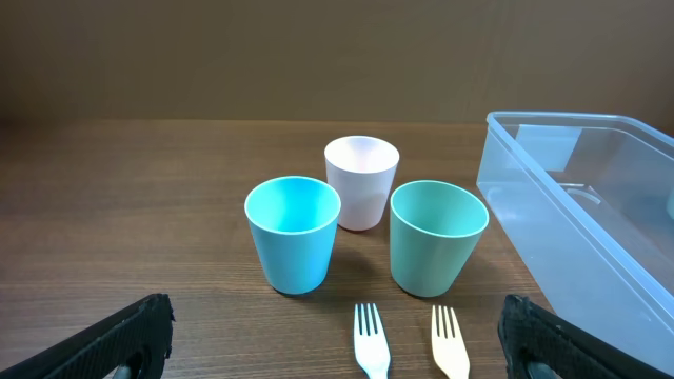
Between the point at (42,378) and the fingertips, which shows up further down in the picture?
In the picture, the point at (42,378) appears further down.
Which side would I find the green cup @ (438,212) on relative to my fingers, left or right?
Right, I think.
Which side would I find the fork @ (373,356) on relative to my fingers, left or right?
Right, I think.
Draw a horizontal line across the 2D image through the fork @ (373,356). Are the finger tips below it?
No.
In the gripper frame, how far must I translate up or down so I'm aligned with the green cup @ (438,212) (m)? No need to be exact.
Move the gripper 0.09 meters down.
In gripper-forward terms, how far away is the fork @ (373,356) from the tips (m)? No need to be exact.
Roughly 0.10 meters ahead of the tips.
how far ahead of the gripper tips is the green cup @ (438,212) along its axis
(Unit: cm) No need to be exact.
Around 21 centimeters to go.
